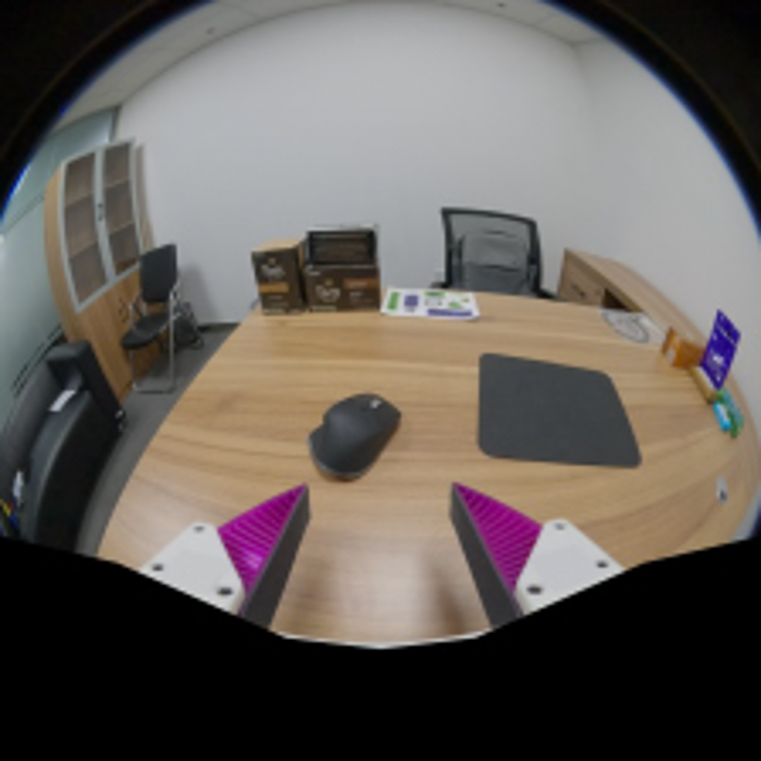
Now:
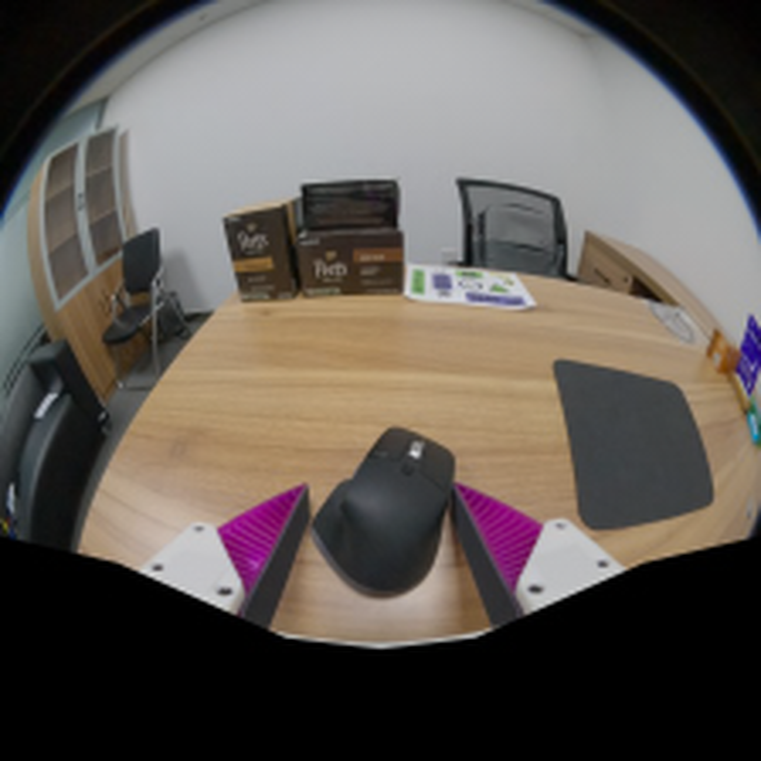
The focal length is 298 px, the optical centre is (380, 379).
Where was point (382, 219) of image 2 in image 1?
[364, 257]
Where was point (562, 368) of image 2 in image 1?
[487, 359]
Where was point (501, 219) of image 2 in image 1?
[477, 243]
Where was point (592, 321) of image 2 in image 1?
[531, 326]
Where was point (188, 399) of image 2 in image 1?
[229, 377]
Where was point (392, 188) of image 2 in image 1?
[370, 235]
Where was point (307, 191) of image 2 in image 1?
[312, 236]
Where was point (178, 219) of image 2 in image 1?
[193, 235]
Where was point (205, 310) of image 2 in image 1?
[218, 322]
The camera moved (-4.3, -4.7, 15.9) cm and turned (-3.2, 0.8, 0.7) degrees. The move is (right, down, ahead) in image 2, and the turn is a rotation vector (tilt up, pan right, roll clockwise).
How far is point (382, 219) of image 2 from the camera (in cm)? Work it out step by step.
Same point in image 1: (364, 257)
Lens distortion: too large to triangulate
Depth ~ 35.5 cm
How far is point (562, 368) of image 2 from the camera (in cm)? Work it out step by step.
Same point in image 1: (487, 359)
Lens distortion: too large to triangulate
Depth ~ 29.0 cm
